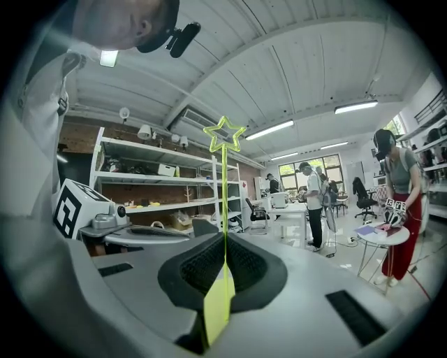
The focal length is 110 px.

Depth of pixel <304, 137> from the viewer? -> 3.35 metres.
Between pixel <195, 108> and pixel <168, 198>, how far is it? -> 2.05 metres.
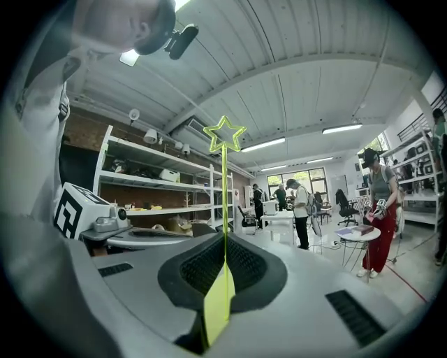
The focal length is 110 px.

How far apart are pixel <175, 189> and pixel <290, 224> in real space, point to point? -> 2.51 metres.
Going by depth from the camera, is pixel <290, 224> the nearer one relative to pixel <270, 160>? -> Yes.
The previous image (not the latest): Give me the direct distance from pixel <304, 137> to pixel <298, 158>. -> 1.97 metres.
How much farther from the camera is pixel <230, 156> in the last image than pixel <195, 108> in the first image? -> 2.41 metres.
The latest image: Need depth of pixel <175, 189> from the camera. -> 2.33 metres.
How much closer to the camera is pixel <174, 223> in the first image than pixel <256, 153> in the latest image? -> 2.53 metres.
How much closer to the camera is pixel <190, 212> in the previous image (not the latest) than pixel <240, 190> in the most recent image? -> 3.10 metres.
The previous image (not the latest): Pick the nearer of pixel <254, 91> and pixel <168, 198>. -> Pixel <254, 91>.
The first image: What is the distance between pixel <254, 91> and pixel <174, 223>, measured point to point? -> 2.88 metres.
